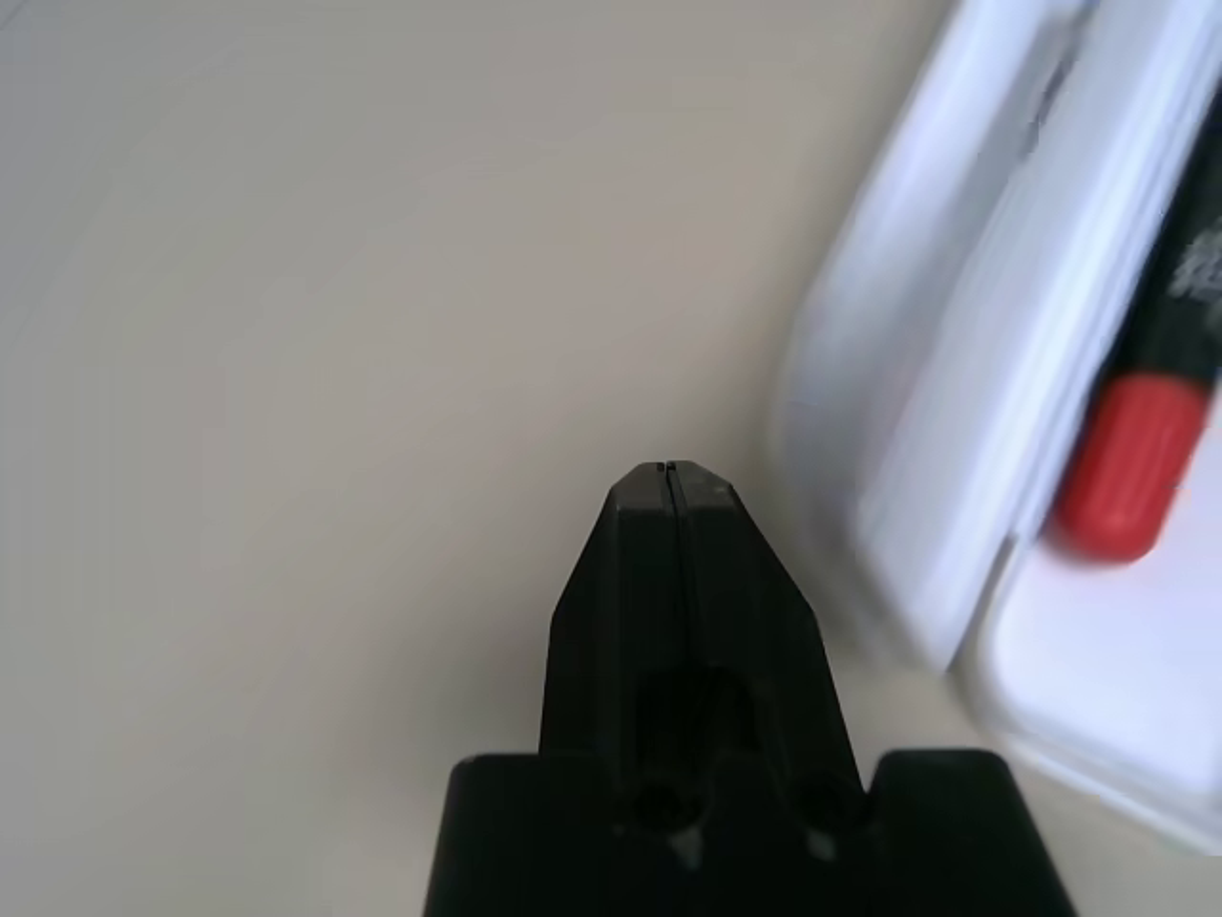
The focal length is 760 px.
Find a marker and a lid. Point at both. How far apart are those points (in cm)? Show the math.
Marker: pixel (1148, 419), depth ≈ 13.4 cm
Lid: pixel (1051, 249), depth ≈ 14.5 cm
Gap in the image plane ≈ 3.5 cm
Depth gap = 14.5 - 13.4 = 1.1 cm
Distance = √(gap in the image plane² + depth gap²) = √(3.5² + 1.1²) = 3.7 cm
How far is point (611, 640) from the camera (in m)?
0.081
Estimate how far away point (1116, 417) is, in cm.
13.6
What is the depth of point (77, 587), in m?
0.188
